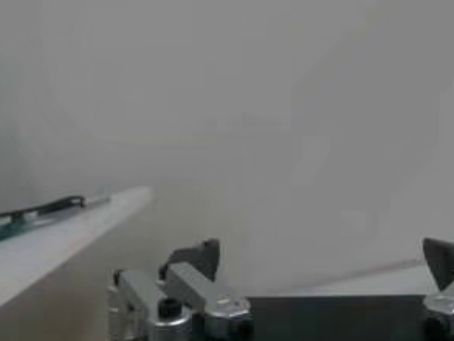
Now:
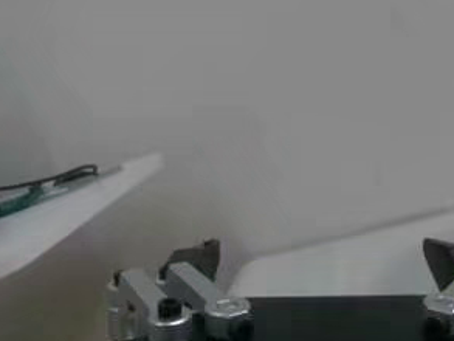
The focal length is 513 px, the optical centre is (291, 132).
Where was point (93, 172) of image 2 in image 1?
[80, 203]
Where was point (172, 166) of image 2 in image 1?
[161, 200]
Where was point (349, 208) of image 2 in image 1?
[341, 251]
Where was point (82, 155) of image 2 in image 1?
[68, 187]
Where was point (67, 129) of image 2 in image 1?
[55, 157]
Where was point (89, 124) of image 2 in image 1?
[78, 153]
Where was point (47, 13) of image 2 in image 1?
[43, 38]
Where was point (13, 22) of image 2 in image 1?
[7, 46]
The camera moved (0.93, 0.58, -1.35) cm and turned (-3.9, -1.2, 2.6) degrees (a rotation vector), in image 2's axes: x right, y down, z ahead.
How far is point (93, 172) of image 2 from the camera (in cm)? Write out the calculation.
In image 1: (80, 203)
Lens distortion: small
Corrected for the turn = (80, 203) rotated by (3.9, 1.2, -2.6) degrees = (97, 176)
Shift in x = 97 − 93 = 4 px, too small to triangulate
Depth ≈ 66.7 cm
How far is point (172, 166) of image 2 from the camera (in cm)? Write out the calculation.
In image 1: (161, 200)
Lens distortion: small
Corrected for the turn = (161, 200) rotated by (3.9, 1.2, -2.6) degrees = (176, 170)
Shift in x = 176 − 172 = 4 px, too small to triangulate
Depth ≈ 80.5 cm
